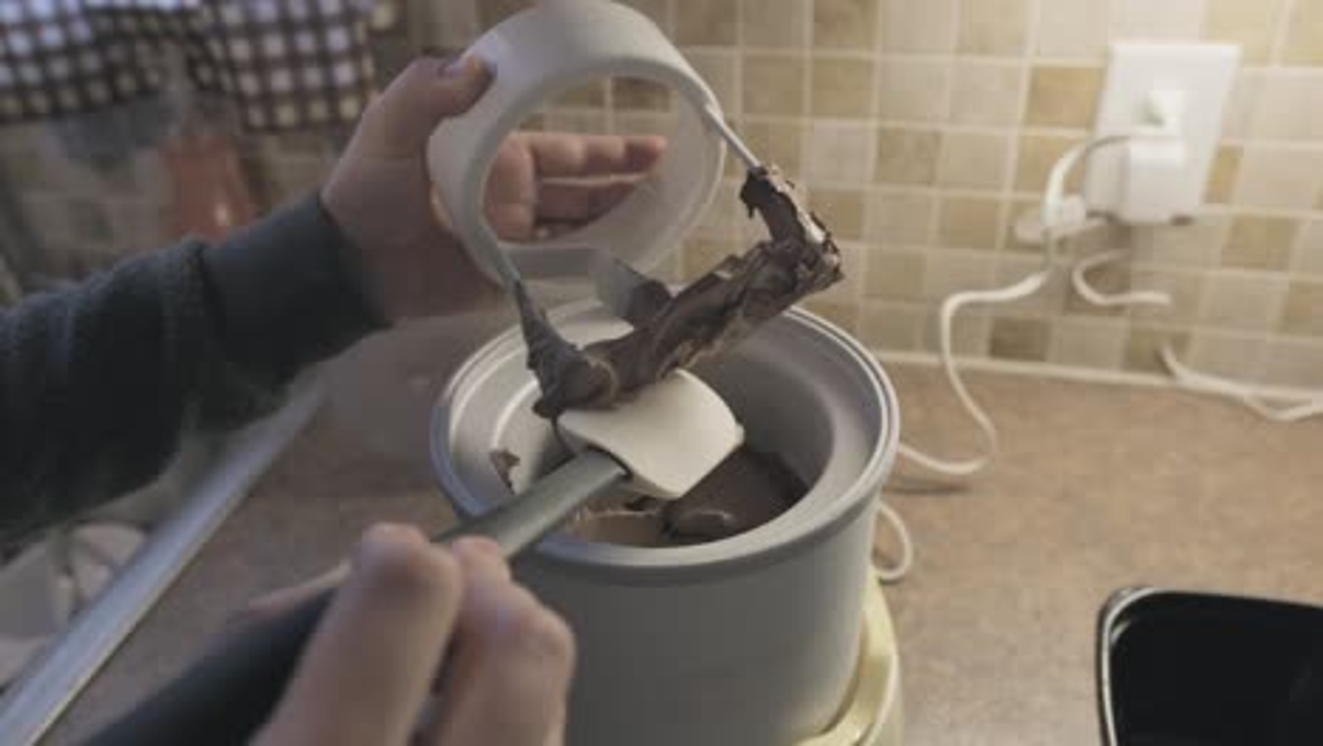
The electrical outlet near column 1168, row 125 — real length? Measure in meters.
Answer: 0.112
How much is the width of the electrical outlet near column 1168, row 125? Measure in meters.
Answer: 0.072
